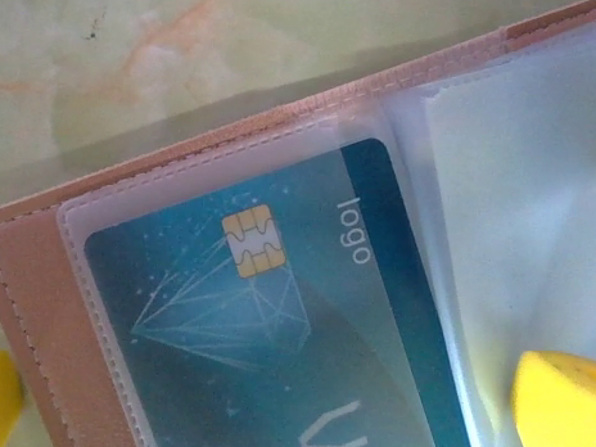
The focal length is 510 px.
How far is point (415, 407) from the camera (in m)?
0.09
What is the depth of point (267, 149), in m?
0.09
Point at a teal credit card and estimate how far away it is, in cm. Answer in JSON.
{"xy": [269, 301], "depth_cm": 8.8}
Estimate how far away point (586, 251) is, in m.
0.10
